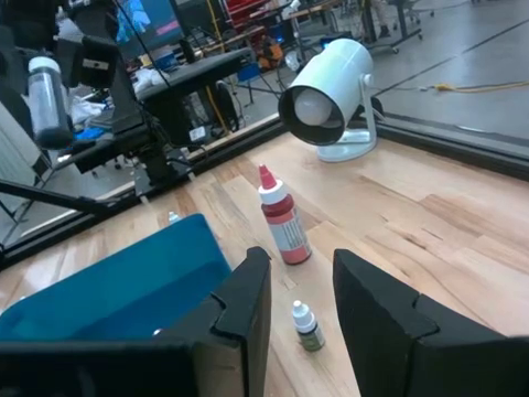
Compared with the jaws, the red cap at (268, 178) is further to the left in the image.
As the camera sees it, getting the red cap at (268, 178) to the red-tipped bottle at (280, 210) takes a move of 0.013 meters to the right, 0.033 meters down and 0.003 meters forward.
